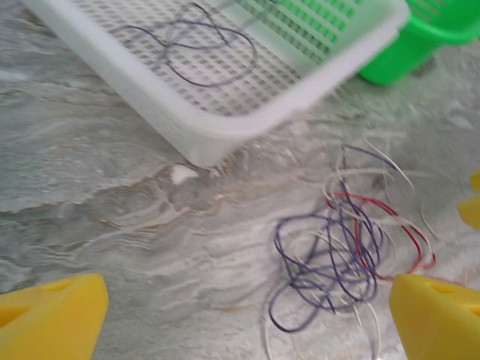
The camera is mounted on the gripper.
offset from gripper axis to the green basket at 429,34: right: 7 inches, up: 3 inches
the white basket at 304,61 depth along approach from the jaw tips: 12 inches
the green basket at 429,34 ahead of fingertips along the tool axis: 9 inches
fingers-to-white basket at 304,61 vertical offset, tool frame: up: 2 inches
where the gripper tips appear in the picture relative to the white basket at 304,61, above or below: below
